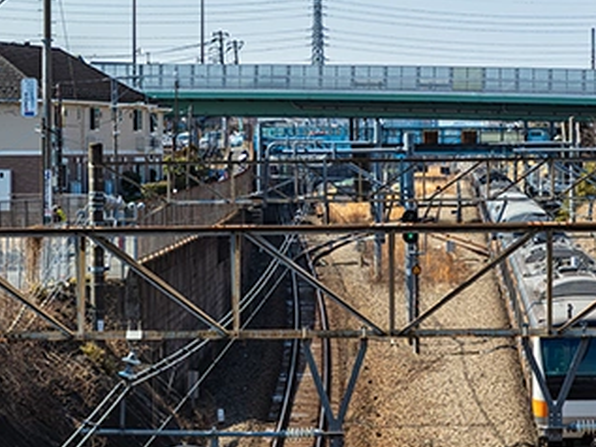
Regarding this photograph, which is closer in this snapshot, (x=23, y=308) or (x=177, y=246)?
(x=23, y=308)

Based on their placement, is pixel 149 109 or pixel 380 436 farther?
pixel 149 109

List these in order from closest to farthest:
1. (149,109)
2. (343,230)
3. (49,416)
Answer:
(343,230), (49,416), (149,109)

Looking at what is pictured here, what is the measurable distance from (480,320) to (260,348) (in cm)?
502

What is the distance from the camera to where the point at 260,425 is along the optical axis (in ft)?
78.8

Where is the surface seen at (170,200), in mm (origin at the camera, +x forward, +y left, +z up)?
(32797, 2864, 525)

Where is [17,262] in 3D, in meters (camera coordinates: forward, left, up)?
(24.20, 4.65, -0.64)

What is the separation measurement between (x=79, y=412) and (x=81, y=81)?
2498cm

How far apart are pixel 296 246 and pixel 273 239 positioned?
74 cm

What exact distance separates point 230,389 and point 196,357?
1.13 m

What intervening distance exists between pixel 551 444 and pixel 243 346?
43.7 ft

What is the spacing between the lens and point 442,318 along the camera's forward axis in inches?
1288

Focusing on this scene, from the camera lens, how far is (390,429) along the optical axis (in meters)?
23.0

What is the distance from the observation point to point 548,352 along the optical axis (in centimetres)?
1971

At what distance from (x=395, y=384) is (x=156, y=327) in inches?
175

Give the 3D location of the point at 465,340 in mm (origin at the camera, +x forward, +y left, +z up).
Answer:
(29714, -3391, -2384)

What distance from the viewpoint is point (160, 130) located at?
57.2 meters

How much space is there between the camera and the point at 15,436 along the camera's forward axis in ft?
62.0

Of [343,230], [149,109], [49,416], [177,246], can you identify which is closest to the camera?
[343,230]

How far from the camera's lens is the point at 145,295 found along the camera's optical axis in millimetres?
25954

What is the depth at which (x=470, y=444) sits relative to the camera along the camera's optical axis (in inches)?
853

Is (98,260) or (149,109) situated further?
(149,109)

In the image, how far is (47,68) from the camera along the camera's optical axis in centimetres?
2338
